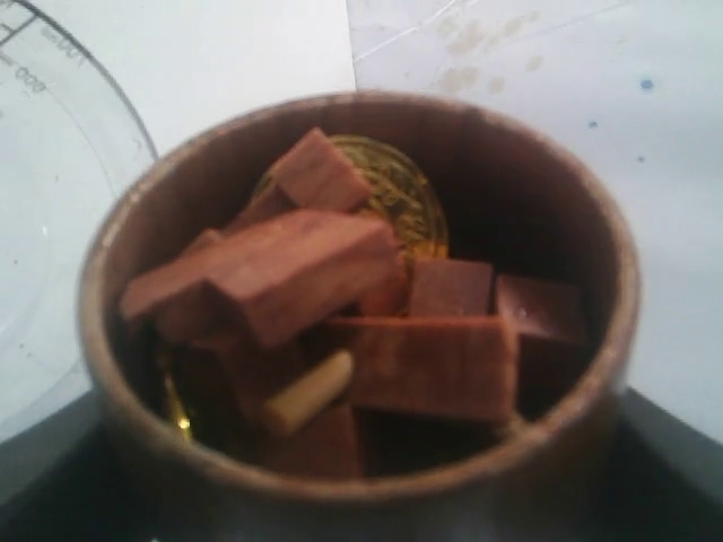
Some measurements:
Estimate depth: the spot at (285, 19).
About 456 mm

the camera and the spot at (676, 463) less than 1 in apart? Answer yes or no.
No

